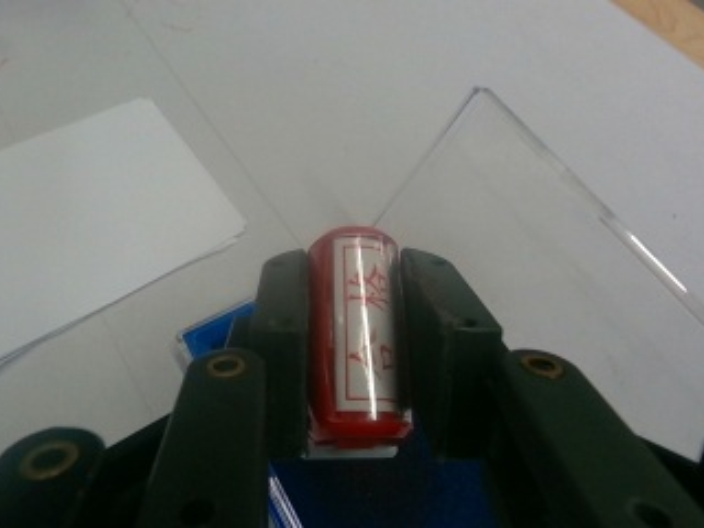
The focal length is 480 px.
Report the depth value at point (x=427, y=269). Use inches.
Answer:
I'd estimate 3.7 in.
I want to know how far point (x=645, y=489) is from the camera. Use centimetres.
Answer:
Depth: 5.3 cm.
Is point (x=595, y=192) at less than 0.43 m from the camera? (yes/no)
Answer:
Yes
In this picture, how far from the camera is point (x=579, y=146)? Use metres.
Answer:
Its depth is about 0.283 m.
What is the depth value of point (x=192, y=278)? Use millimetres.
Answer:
The camera is 207 mm from point (x=192, y=278).
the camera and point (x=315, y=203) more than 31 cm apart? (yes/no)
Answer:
No
